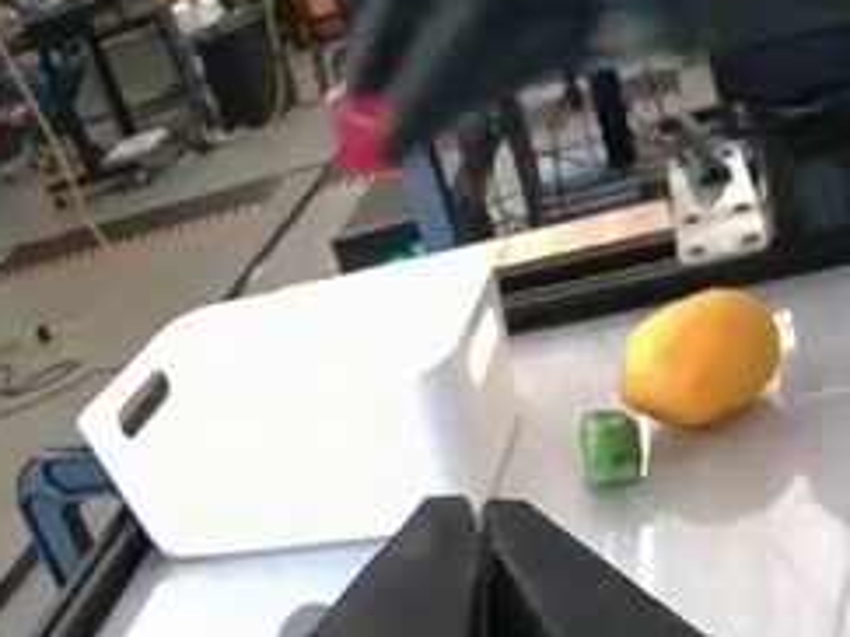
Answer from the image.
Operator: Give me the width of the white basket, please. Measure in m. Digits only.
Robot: 0.200
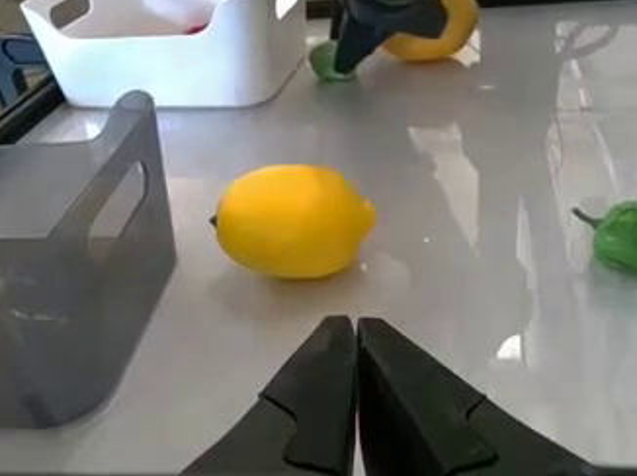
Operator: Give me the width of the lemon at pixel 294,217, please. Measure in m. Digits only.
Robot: 0.049
